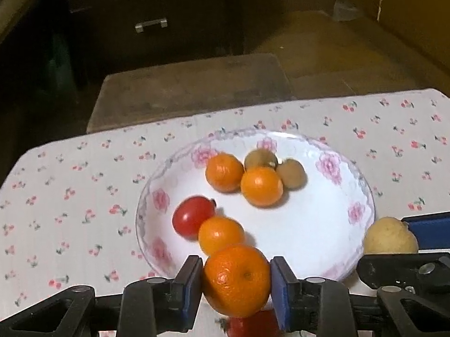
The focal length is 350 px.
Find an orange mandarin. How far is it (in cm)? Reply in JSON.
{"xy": [237, 279], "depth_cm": 14.2}
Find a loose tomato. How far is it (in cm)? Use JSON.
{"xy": [255, 329], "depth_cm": 20.6}
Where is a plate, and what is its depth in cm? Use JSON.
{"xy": [357, 213], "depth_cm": 26.4}
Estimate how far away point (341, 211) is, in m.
0.281
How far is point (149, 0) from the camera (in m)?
0.863
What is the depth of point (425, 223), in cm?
16.0
